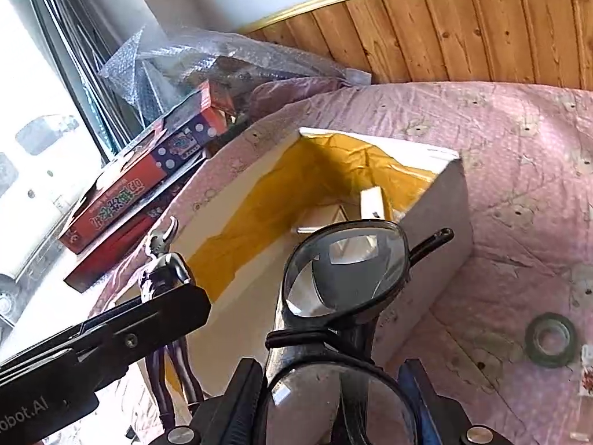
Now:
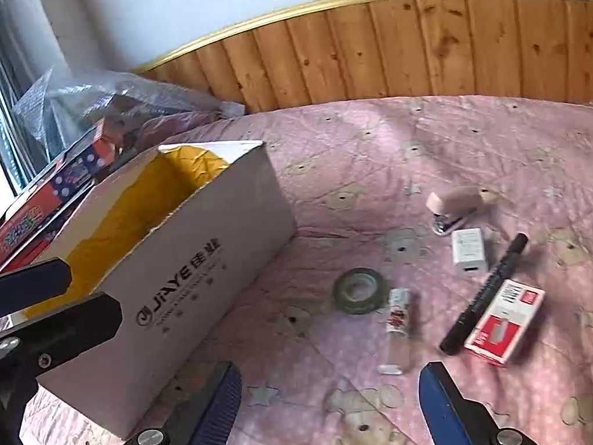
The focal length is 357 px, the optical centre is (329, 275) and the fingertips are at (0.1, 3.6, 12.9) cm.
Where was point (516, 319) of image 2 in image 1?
out of view
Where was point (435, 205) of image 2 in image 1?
out of view
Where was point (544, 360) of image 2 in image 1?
out of view
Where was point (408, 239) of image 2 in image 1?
out of view
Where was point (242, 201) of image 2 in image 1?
[439, 224]
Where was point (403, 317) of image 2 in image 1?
out of view
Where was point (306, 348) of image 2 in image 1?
[496, 402]
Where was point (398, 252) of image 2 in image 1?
[585, 296]
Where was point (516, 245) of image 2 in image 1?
out of view
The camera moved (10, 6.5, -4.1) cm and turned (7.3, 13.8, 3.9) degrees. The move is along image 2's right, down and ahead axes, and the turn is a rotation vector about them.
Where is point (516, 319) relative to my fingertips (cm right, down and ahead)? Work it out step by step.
Match in image 1: out of view, so can't triangulate
Depth by eye: about 24.2 cm
Right of the camera: about 14.2 cm
Down from the camera: about 3.3 cm
From the fingertips = (right, down, depth) - fingertips = (14.2, 3.3, 24.2) - (0.1, 3.6, 12.9) = (14.1, -0.3, 11.3) cm
Would closing now pinch that exact spot? no
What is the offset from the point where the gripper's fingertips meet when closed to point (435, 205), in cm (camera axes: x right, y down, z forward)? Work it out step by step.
Match in image 1: out of view, so can't triangulate
Depth by eye: about 33.5 cm
Right of the camera: about 10.4 cm
Down from the camera: about -6.9 cm
From the fingertips = (right, down, depth) - fingertips = (10.4, -6.9, 33.5) - (0.1, 3.6, 12.9) = (10.3, -10.5, 20.6) cm
Would closing now pinch that exact spot? no
